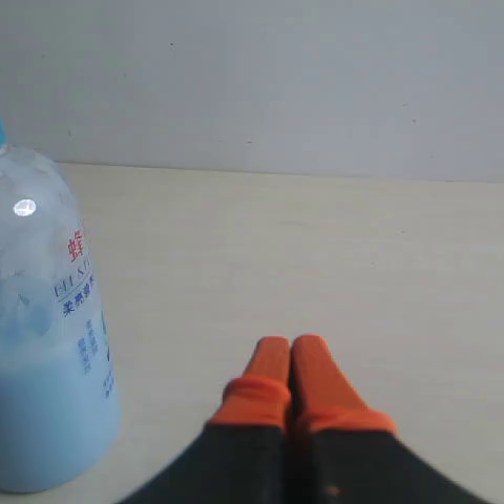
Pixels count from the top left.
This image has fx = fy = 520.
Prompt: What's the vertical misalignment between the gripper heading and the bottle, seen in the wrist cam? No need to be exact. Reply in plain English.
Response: For the arm to point straight at the bottle, its up/down shift in the gripper's own frame is 102 mm down.

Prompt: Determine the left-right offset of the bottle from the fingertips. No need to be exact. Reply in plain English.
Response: The off-center distance of the bottle from the gripper centerline is 129 mm left.

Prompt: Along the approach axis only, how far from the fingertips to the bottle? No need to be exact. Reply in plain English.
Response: The along-axis distance from the fingertips to the bottle works out to 125 mm.

